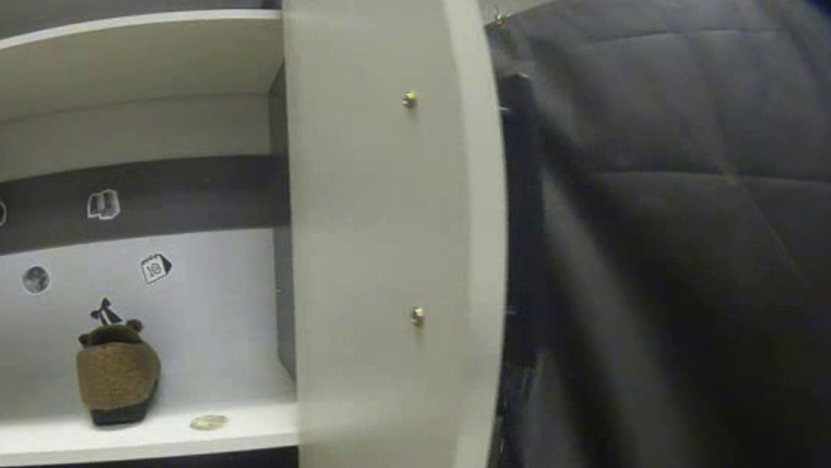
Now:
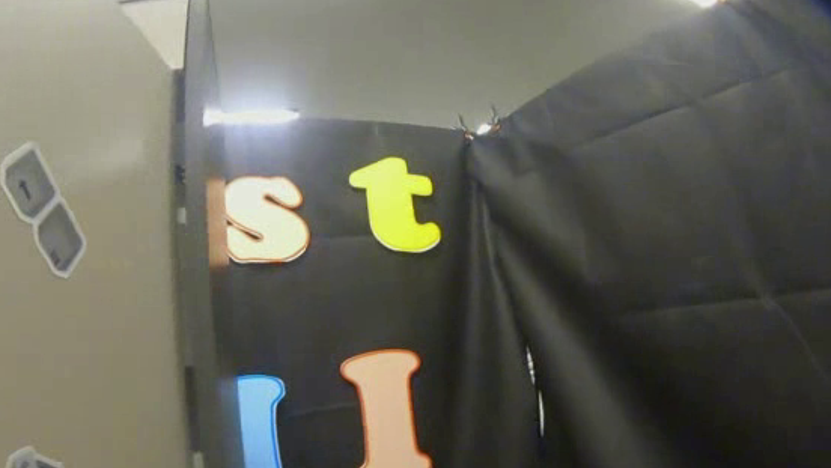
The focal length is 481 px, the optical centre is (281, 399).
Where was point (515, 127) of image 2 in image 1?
[517, 24]
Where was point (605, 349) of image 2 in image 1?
[587, 208]
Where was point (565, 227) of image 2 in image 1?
[555, 105]
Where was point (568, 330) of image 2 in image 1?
[552, 190]
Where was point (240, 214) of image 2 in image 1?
hidden
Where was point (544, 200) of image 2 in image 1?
[537, 82]
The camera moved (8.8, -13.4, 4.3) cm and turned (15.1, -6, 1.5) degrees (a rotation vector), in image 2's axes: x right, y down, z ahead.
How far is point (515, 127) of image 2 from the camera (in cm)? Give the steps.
Same point in image 1: (517, 24)
Lens distortion: too large to triangulate
Estimated depth ~ 80.8 cm
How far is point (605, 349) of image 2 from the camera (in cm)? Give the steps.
Same point in image 1: (587, 208)
Lens distortion: too large to triangulate
Estimated depth ~ 66.0 cm
